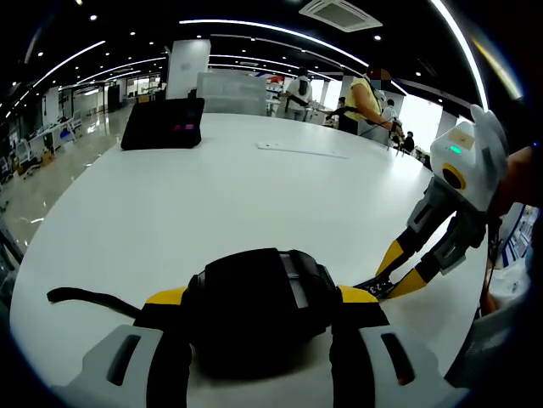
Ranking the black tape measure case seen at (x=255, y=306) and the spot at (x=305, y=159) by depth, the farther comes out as the spot at (x=305, y=159).
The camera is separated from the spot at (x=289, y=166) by 0.387 m.
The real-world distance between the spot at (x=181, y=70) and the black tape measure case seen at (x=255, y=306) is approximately 5.833 m.
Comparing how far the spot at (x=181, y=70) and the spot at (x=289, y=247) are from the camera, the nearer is the spot at (x=289, y=247).
